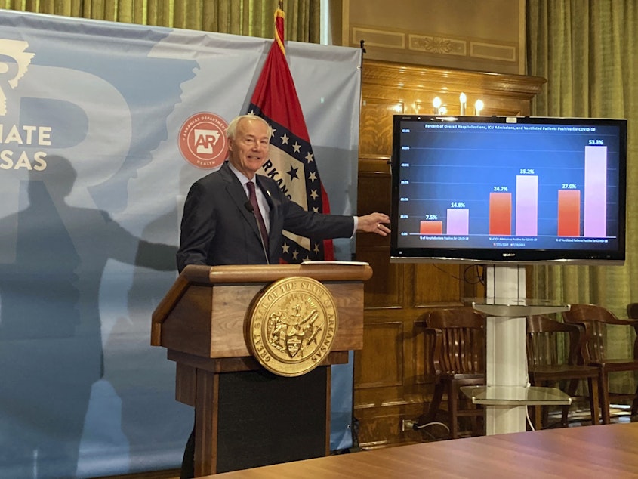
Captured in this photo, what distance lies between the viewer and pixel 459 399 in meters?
5.51

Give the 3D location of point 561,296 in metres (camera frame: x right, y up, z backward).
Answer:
(2.03, -0.48, -6.47)

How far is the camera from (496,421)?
3672 millimetres

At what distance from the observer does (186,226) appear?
3158mm

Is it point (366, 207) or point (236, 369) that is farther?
point (366, 207)

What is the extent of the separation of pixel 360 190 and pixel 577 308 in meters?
1.93

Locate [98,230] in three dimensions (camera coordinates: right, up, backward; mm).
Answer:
(-1199, 47, -4207)

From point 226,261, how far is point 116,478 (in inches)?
73.2

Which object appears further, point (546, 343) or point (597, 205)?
point (546, 343)

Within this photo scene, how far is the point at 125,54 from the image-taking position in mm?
4285

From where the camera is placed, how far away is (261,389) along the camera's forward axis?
2.40 metres

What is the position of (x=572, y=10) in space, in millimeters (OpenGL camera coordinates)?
(2180, 1963, -6648)

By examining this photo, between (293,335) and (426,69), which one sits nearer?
(293,335)

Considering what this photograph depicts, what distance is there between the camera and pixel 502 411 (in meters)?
3.67

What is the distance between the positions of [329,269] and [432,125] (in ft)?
5.84

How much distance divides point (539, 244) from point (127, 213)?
220cm

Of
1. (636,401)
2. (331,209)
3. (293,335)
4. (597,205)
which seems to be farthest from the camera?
(636,401)

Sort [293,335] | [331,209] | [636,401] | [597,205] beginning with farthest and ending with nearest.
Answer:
[636,401]
[331,209]
[597,205]
[293,335]

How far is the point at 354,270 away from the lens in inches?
98.9

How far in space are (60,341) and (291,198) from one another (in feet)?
4.95

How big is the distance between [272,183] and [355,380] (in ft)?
6.99

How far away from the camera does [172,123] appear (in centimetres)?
438

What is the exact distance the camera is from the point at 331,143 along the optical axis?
4730mm
